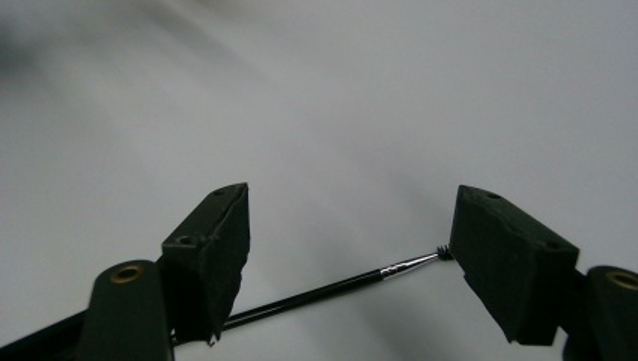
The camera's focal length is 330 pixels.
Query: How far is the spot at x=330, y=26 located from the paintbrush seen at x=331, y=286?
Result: 21.3cm
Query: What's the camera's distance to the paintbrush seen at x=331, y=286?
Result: 16.1cm
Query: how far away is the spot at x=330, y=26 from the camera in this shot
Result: 27.2cm
